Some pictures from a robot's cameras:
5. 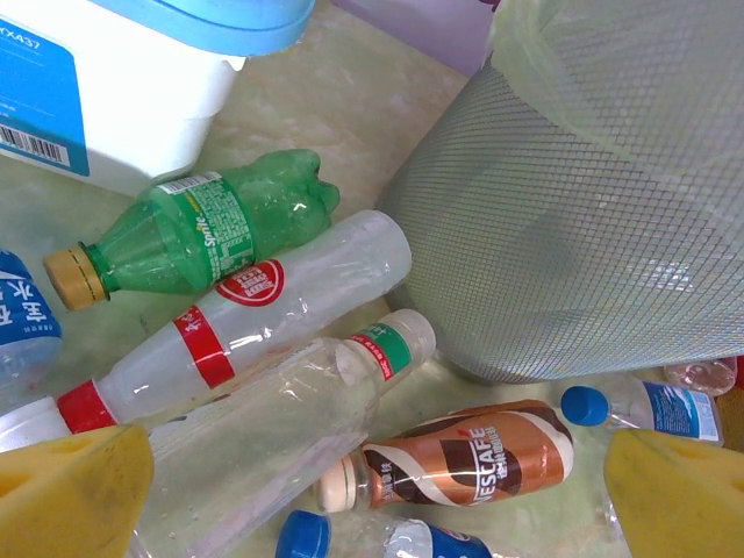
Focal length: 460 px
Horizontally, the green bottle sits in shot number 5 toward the left.
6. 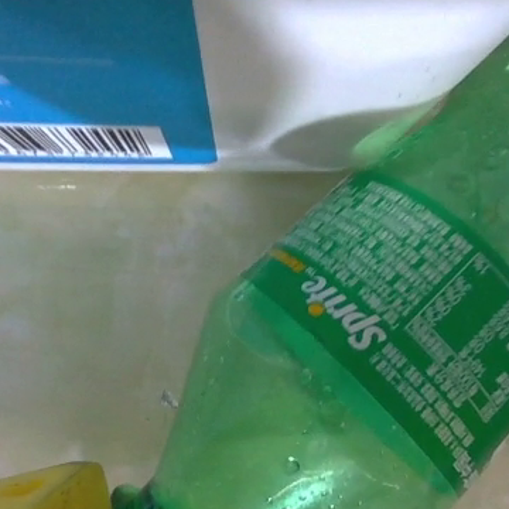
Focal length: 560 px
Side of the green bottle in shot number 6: right.
